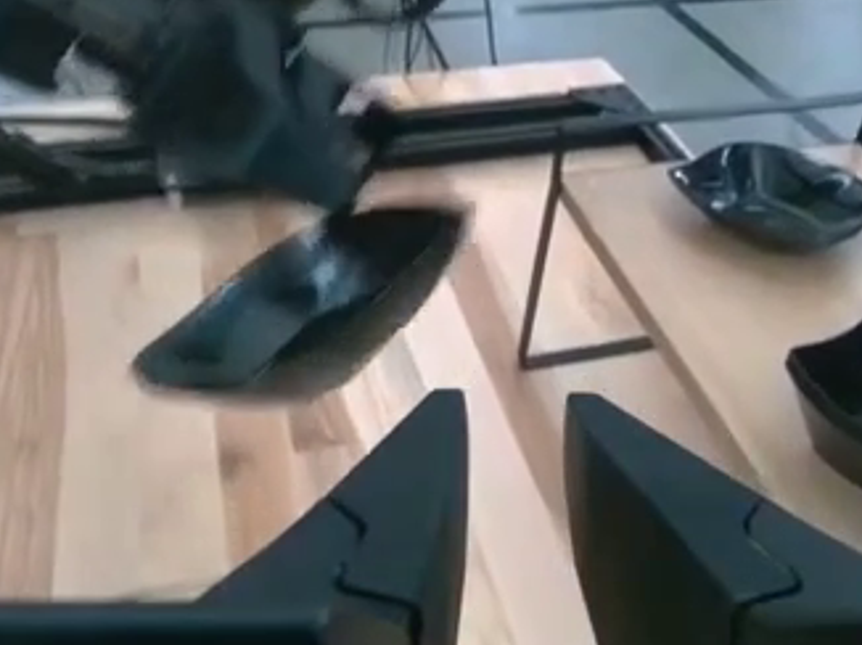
end effector lateral offset to the glossy black squarish mini plate seen at x=289, y=329 = Left: 50 millimetres.
tool tip to the glossy black squarish mini plate seen at x=289, y=329 along axis = 119 millimetres.
